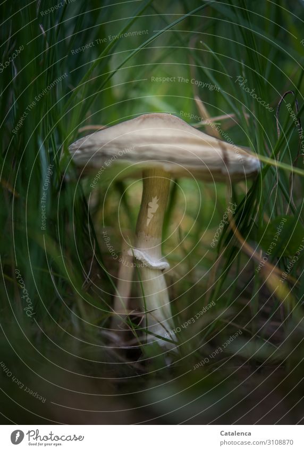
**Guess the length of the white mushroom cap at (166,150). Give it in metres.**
0.074

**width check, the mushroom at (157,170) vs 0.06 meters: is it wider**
Yes.

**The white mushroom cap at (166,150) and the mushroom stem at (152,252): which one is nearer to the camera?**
white mushroom cap

